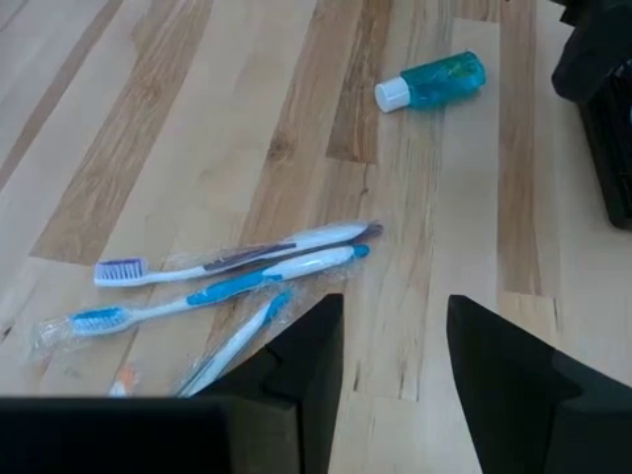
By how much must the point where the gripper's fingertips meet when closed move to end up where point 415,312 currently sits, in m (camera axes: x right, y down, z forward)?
(0.043, 0.030, 0.160)

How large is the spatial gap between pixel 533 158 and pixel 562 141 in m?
0.03

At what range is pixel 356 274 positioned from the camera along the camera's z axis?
28.2 centimetres

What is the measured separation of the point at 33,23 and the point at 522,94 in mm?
437

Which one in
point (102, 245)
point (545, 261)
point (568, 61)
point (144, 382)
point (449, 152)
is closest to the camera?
point (568, 61)

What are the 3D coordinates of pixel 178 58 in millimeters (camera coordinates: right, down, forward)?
(-118, -154, 380)

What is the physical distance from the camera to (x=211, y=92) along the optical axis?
0.36m

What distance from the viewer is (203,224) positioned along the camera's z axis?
0.30 m

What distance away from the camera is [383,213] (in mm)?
302

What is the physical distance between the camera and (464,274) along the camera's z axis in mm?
278

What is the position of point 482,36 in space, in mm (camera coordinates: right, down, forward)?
(154, -186, 381)

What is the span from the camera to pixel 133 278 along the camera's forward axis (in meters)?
0.27

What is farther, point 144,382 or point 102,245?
point 102,245

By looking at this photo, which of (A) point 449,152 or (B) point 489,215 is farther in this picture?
(A) point 449,152

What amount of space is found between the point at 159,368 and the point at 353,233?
0.475 ft

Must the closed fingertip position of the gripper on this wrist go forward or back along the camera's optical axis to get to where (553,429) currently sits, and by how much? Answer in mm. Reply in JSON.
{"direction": "back", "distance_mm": 53}

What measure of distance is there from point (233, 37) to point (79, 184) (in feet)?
0.60

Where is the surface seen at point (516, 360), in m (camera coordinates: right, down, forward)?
(0.033, 0.020, 0.066)

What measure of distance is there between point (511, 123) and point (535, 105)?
0.03 meters

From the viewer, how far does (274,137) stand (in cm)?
33.7

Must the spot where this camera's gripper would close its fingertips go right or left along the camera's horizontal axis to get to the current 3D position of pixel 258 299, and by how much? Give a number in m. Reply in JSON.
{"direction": "left", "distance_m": 0.056}

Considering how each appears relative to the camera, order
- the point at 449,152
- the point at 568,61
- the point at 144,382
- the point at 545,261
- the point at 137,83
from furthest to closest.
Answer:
the point at 137,83, the point at 449,152, the point at 545,261, the point at 144,382, the point at 568,61

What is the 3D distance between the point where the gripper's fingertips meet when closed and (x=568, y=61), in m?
0.16

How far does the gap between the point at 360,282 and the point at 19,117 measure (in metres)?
0.30

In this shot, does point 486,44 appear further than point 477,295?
Yes

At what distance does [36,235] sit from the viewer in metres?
0.31

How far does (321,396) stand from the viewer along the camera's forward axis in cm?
7.6
